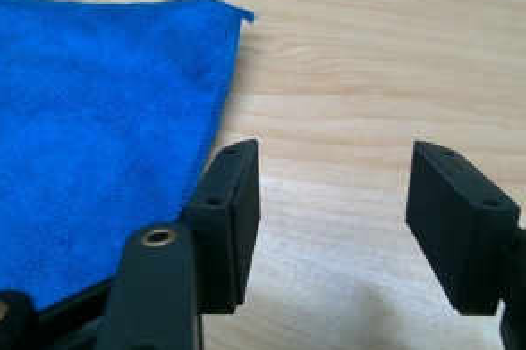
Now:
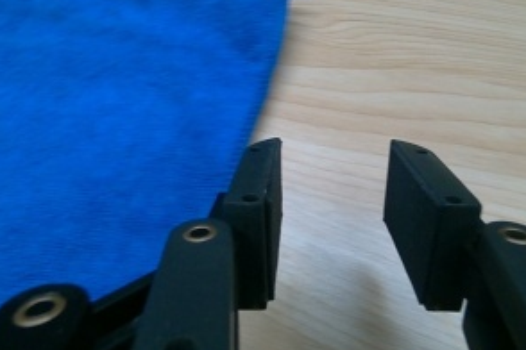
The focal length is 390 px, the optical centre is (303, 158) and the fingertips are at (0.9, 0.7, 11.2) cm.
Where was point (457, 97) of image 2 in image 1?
[409, 121]
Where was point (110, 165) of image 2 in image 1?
[49, 208]
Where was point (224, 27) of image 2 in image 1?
[174, 55]
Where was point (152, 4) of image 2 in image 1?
[98, 31]
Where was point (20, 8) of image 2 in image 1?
out of view
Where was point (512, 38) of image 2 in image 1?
[461, 60]
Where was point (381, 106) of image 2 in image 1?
[336, 133]
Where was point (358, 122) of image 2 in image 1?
[313, 151]
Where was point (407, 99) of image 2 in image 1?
[360, 125]
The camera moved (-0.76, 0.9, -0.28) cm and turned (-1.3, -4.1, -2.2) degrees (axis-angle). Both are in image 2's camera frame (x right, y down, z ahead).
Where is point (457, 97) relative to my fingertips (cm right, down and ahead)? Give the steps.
Match in image 1: (409, 121)
Lens distortion: small
With the camera's turn undone = (409, 121) rotated by (1.3, 4.1, 2.2) degrees = (441, 116)
Disparity in y = 116 − 97 = 19 px
Pixels from centre = 116 − 158 = -42 px
Depth = (focal length × move down − pixels from centre × move ahead) / disparity = (390 × 0.9 − (-42) × (-0.28)) / 19 = (351 − 11.76) / 19 = 339.24 / 19 = 17.9 cm
Right of the camera = (x − centre x) × depth / focal length = (457 − 303) × 17.9 / 390 = 7.1 cm
Down from the camera = (y − centre y) × depth / focal length = (97 − 158) × 17.9 / 390 = -2.8 cm
From the fingertips = (right, down, depth) − fingertips = (7.1, -2.8, 17.9) − (0.9, 0.7, 11.2) = (6.2, -3.5, 6.7) cm
Between the fingers? no
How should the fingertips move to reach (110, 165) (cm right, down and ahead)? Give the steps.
Match in image 1: (49, 208)
Lens distortion: small
With the camera's turn undone = (49, 208) rotated by (1.3, 4.1, 2.2) degrees = (86, 188)
Disparity in x = 86 − 110 = -24 px
Pixels from centre = 86 − 303 = -217 px
Depth = (focal length × move right − pixels from centre × move ahead) / disparity = (390 × (-0.76) − (-217) × (-0.28)) / (-24) = (-296.4 − 60.76) / (-24) = -357.16 / (-24) = 14.9 cm
Right of the camera = (x − centre x) × depth / focal length = (110 − 303) × 14.9 / 390 = -7.4 cm
Down from the camera = (y − centre y) × depth / focal length = (165 − 158) × 14.9 / 390 = 0.3 cm
From the fingertips = (right, down, depth) − fingertips = (-7.4, 0.3, 14.9) − (0.9, 0.7, 11.2) = (-8.3, -0.4, 3.7) cm
Between the fingers? no
